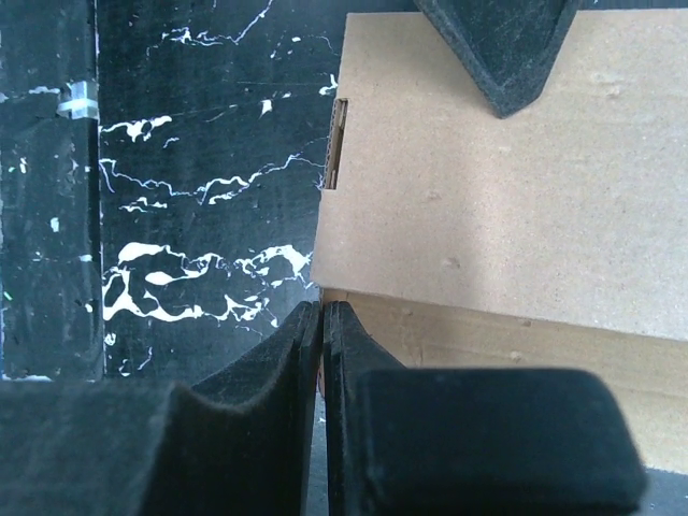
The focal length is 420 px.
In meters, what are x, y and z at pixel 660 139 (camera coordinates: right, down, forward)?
(0.091, -0.035, 0.121)

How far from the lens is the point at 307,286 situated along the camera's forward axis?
0.633 feet

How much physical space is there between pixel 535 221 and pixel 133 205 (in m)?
0.190

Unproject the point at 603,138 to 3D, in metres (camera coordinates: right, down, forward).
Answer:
(0.076, -0.036, 0.123)

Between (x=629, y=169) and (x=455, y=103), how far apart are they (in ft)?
0.176

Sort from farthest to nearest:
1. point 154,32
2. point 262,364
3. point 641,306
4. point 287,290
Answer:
point 154,32 > point 287,290 > point 641,306 > point 262,364

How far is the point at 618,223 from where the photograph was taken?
0.120m

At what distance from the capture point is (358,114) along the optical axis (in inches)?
5.30

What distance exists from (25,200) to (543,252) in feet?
0.873

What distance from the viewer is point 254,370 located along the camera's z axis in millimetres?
82

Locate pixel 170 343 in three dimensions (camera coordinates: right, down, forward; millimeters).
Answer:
(-87, 40, 209)

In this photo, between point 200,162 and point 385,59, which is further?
point 200,162

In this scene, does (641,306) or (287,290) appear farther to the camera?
(287,290)

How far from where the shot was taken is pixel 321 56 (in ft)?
0.640

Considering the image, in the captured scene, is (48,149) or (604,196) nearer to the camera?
(604,196)

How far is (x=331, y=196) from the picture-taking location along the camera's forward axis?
0.445 feet

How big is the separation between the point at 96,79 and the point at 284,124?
4.56 inches

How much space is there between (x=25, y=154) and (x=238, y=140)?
0.134 metres

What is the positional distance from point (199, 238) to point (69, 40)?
0.462ft

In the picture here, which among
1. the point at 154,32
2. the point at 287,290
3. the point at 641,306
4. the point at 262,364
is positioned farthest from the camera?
the point at 154,32

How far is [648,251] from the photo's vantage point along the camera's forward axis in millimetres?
118

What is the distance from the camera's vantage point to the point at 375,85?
13.4 centimetres

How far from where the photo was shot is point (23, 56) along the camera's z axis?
9.44 inches
